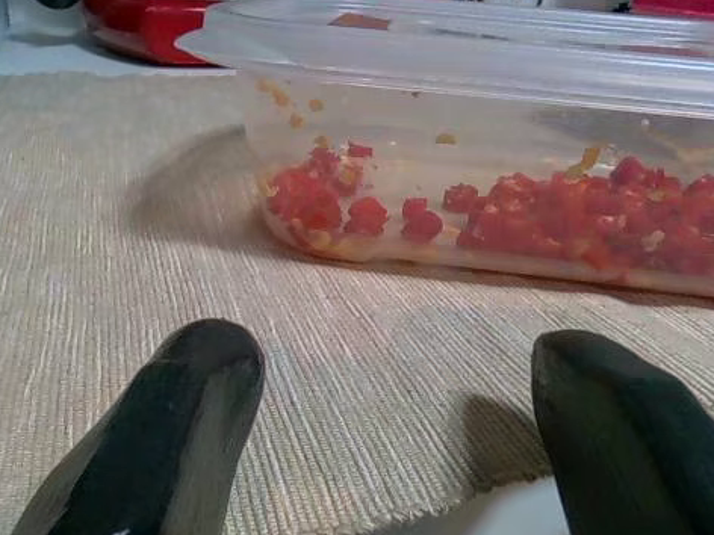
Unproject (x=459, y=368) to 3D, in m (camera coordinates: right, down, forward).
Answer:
(0.021, 0.020, 0.124)

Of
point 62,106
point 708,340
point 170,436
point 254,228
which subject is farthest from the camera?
point 62,106

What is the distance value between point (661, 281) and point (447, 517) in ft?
0.31

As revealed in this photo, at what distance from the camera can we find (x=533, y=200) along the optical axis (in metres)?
0.15

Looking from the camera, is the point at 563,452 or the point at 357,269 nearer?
the point at 563,452

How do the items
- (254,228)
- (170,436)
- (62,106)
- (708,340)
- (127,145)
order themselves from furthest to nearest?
(62,106) > (127,145) > (254,228) > (708,340) > (170,436)

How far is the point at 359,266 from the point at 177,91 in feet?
0.75

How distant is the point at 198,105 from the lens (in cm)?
32.0

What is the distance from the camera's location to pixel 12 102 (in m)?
0.31

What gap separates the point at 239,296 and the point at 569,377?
0.08m

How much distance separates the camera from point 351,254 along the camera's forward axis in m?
0.16

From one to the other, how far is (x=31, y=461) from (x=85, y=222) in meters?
0.10

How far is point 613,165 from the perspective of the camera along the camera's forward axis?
0.15 metres

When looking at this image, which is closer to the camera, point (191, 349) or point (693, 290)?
point (191, 349)

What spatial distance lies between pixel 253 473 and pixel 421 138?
9.0 cm

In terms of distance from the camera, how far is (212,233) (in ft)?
0.59

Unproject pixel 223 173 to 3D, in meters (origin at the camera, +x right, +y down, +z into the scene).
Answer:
(-0.049, -0.034, 0.225)

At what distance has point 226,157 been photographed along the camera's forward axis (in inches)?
9.55

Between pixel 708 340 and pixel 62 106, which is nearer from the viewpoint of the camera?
pixel 708 340

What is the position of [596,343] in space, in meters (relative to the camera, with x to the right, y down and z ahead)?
(0.037, 0.012, 0.094)

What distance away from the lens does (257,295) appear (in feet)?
0.49

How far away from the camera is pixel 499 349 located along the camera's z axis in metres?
0.13
